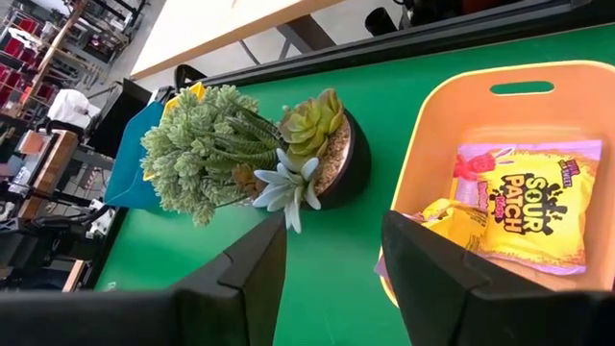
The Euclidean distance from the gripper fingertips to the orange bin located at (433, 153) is 0.146 meters.
